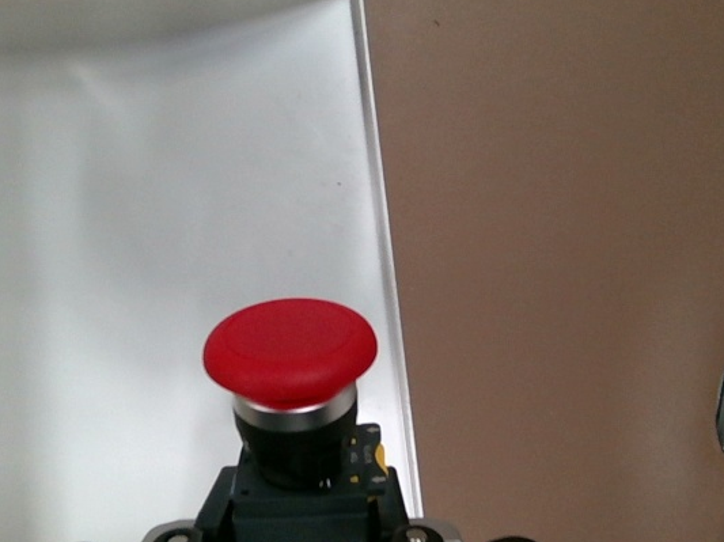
I'm curious how wide the red cap is. Answer in cm.
3.8 cm.
How far into the scene is the red cap, counting from the camera (cm)?
11.3 cm.
